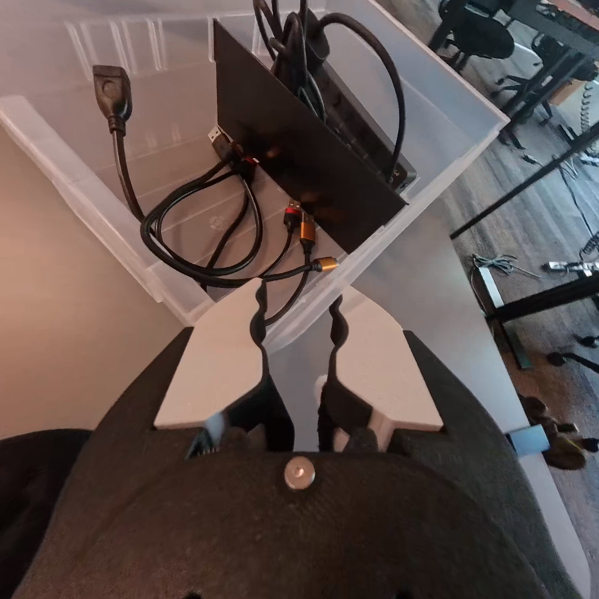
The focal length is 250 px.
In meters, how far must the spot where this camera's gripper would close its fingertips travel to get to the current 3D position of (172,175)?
0.153

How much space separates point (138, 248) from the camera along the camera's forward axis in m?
0.126

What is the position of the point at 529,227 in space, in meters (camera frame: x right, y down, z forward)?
(1.657, -0.519, 1.807)

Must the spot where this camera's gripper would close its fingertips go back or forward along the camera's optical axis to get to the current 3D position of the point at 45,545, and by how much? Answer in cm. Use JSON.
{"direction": "back", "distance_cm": 10.1}

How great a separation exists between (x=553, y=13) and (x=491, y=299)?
1639mm

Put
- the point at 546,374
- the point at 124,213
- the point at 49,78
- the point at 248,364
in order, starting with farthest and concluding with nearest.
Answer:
the point at 546,374 → the point at 49,78 → the point at 124,213 → the point at 248,364

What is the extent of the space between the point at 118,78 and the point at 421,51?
0.238 meters

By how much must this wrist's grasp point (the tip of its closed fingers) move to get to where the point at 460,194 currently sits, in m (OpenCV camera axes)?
(1.090, -0.703, 1.552)

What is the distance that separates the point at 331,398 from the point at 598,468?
1.897 m

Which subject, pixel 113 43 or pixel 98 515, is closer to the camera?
pixel 98 515

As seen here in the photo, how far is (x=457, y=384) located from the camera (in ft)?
0.240

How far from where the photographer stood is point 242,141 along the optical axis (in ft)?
0.717

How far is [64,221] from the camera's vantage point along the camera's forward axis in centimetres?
17.1

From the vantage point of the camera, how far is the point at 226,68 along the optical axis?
0.182 metres

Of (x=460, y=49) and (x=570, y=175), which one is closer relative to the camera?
(x=460, y=49)

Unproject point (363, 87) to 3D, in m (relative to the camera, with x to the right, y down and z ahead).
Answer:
(0.066, -0.218, 0.259)

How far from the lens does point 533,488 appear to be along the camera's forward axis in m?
0.205

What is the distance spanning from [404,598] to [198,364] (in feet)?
0.220

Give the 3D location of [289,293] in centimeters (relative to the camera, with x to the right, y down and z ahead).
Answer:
(-0.8, -0.5, 19.8)

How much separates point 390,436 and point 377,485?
0.66 inches

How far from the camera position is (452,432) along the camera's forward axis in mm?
61

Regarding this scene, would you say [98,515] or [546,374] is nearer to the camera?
[98,515]

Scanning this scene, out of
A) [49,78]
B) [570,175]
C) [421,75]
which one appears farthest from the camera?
[570,175]

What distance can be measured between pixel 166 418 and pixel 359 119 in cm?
24.0

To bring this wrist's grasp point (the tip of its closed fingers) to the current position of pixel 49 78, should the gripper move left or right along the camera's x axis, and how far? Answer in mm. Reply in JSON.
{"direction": "left", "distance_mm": 171}

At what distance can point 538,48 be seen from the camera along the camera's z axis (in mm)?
2290

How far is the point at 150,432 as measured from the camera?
60 mm
